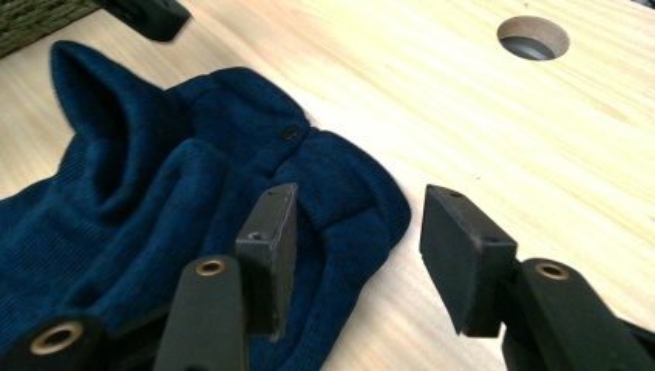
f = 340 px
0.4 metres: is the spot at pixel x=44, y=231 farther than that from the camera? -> No
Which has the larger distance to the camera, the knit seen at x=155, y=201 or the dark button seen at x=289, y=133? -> dark button
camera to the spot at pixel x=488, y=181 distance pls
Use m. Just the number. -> 0.193
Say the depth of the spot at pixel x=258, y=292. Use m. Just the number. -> 0.070
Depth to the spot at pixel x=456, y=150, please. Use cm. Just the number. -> 20.4
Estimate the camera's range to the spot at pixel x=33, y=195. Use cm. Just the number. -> 19.0
